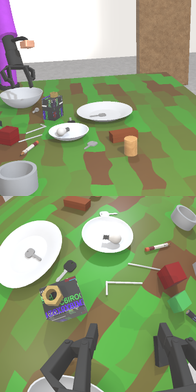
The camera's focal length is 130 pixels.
In this image, the depth of the box at (67, 303) is roughly 17.7 centimetres.
In this image, the depth of the nut at (47, 294) is roughly 17.3 centimetres.
In this image, the depth of the block at (159, 353) is roughly 20.8 centimetres.
In this image, the depth of the hex key at (121, 282) is roughly 26.5 centimetres.
In this image, the depth of the cube at (179, 302) is roughly 22.3 centimetres.
In this image, the depth of point (172, 322) is roughly 24.6 centimetres.
